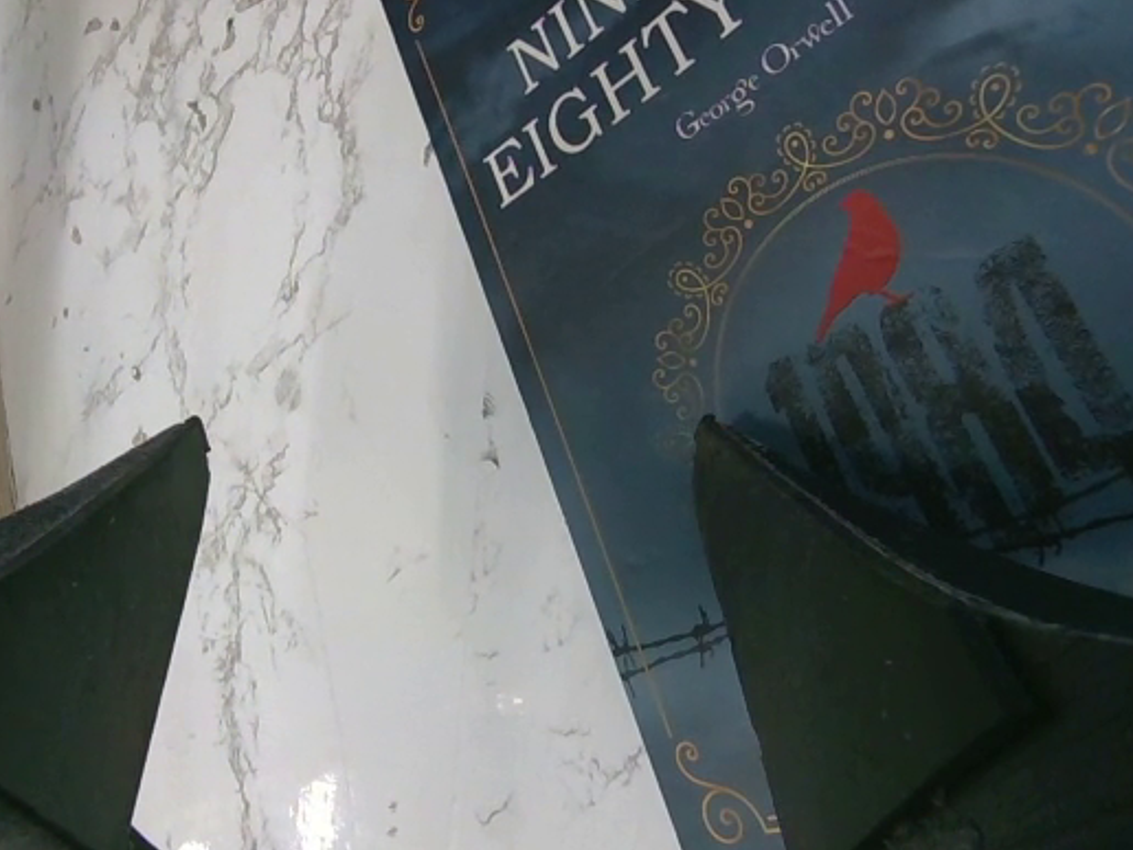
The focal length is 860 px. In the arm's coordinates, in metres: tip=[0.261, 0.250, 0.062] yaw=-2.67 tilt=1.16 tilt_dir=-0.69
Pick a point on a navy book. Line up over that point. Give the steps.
Navy book: pixel (789, 82)
Going straight down, the gripper lands at: (567, 446)
Offset right in the picture ≈ 0.051 m
Offset up in the picture ≈ 0.061 m
Picture right, in the arm's axes = (cos(yaw), sin(yaw)) = (cos(-2.67), sin(-2.67)) = (-0.891, -0.454)
Picture up, in the arm's axes = (-sin(yaw), cos(yaw)) = (0.454, -0.891)
Move = offset right * picture right + offset up * picture up = 0.051 * (-0.891, -0.454) + 0.061 * (0.454, -0.891) = (-0.018, -0.078) m
Goal = tip + move = (0.261, 0.250) + (-0.018, -0.078) = (0.243, 0.172) m
Length of the move = sqrt((-0.018)^2 + (-0.078)^2) = 0.080 m
Lined up before moving (within 0.02 m)? 0.080 >= 0.02, so no
